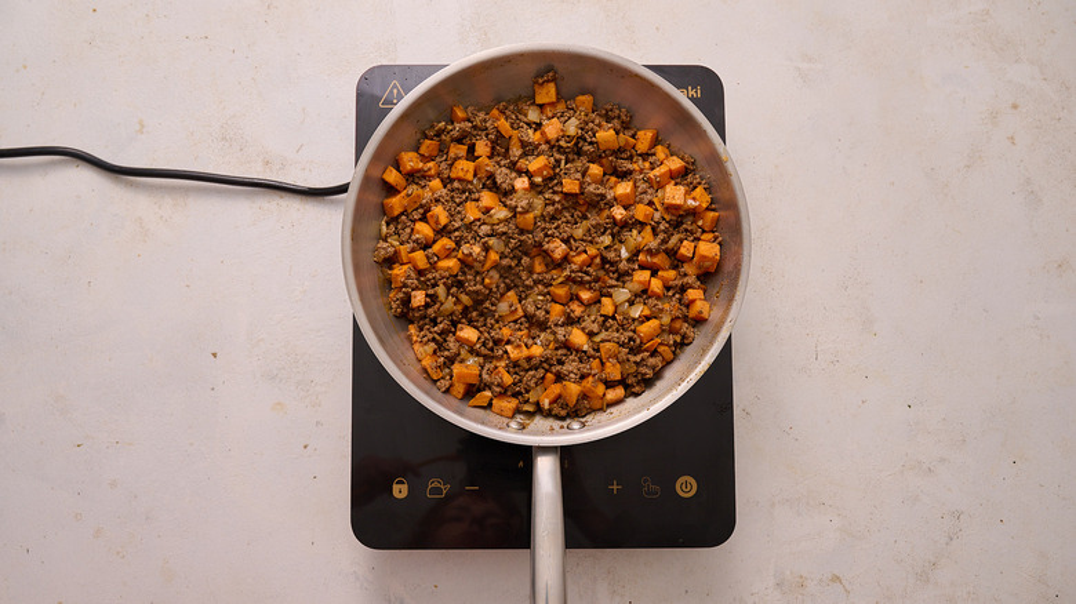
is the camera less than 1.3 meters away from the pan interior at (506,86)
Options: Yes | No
Yes
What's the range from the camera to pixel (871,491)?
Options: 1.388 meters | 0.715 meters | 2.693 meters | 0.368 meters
0.715 meters
